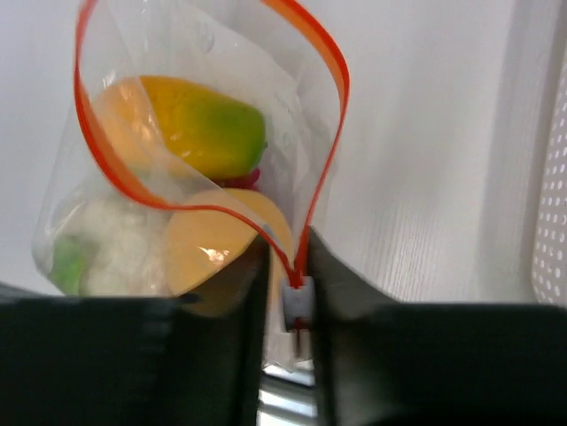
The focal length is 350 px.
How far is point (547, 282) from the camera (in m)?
0.23
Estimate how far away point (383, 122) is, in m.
0.29
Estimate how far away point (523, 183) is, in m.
0.28
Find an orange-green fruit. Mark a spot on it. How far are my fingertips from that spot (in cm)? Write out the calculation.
Where the fingertips would meet: at (284, 254), depth ≈ 14.9 cm
Orange-green fruit: at (209, 129), depth ≈ 23.4 cm
Ahead = object depth - fingertip depth = 23.4 - 14.9 = 8.5 cm
Right of the fingertips ≈ -5.1 cm
Down from the fingertips ≈ -7.5 cm
Straight-line distance = sqrt(ahead^2 + right^2 + down^2) = sqrt(8.5^2 + (-5.1)^2 + (-7.5)^2) = 12.4 cm
